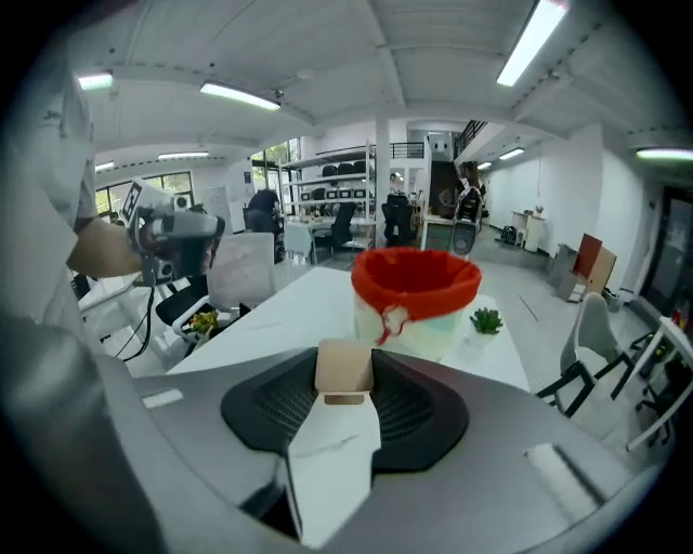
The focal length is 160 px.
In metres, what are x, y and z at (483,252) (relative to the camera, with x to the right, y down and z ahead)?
(2.956, -0.340, 2.921)

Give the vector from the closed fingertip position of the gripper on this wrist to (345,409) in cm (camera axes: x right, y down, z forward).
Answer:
(0.6, 17.2, 10.6)

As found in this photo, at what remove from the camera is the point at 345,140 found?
6663mm

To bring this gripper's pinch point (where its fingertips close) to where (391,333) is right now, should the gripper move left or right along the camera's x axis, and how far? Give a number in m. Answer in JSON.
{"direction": "right", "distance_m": 0.060}

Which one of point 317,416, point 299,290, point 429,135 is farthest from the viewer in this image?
point 429,135

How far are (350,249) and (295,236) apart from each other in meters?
1.190

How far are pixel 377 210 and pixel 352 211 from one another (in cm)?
104.9

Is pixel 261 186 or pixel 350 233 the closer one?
pixel 350 233

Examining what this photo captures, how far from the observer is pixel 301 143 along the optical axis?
6.816 meters

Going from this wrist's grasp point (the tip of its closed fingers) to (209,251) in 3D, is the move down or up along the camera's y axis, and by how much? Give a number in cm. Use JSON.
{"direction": "up", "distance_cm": 7.9}

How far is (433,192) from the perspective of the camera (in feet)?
19.991

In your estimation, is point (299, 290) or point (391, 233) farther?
point (391, 233)

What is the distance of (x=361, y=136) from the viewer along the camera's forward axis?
20.733 feet

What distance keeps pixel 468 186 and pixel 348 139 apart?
7236mm

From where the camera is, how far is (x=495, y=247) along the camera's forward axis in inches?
120.67

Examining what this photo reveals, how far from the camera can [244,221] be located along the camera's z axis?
5458 mm

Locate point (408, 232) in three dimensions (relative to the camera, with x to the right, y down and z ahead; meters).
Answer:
(1.035, -0.606, 2.591)

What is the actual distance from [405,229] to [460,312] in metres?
2.602

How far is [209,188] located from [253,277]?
18.189 ft

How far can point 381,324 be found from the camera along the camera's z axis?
186 millimetres

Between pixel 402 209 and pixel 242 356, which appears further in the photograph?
pixel 402 209

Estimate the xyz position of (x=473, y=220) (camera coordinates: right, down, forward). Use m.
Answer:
(1.678, -0.637, 1.795)

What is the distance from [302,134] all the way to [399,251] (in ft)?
14.074

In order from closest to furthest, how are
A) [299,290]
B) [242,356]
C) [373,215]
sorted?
1. [242,356]
2. [299,290]
3. [373,215]

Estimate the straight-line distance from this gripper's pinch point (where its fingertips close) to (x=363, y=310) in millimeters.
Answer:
112

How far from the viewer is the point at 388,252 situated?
0.308 meters

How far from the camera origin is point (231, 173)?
15.115 feet
